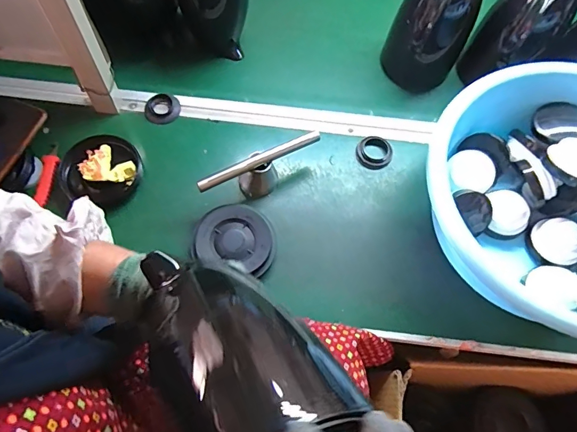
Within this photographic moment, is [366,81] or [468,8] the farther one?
[366,81]

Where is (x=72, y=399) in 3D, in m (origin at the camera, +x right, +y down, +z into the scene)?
(-0.154, 0.131, 0.289)

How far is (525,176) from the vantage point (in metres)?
0.62

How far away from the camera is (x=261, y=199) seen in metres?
0.64

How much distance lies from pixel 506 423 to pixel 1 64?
1007mm

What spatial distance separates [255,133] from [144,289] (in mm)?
412

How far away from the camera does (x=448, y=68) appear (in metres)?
0.73

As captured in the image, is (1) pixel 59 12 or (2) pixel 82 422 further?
(1) pixel 59 12

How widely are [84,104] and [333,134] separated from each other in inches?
16.15

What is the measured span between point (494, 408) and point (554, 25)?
62.6cm

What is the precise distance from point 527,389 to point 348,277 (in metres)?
0.39

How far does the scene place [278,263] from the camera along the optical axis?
59.3cm

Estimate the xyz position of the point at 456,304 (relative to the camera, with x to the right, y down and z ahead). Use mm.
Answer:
(240, 126, 613)

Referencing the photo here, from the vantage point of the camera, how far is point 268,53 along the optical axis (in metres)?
0.73

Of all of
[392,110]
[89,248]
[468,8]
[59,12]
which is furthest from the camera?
[392,110]

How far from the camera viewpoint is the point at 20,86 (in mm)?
662

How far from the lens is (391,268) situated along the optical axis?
24.74 inches

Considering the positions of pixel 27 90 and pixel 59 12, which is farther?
pixel 27 90

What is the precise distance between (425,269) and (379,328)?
0.385 feet

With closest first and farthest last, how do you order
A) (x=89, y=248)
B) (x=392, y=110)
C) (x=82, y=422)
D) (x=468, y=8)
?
1. (x=82, y=422)
2. (x=89, y=248)
3. (x=468, y=8)
4. (x=392, y=110)

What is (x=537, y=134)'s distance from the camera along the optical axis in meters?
0.65

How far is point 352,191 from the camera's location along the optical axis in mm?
661

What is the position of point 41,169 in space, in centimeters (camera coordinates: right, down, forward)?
(-36.8, -7.0, 60.4)
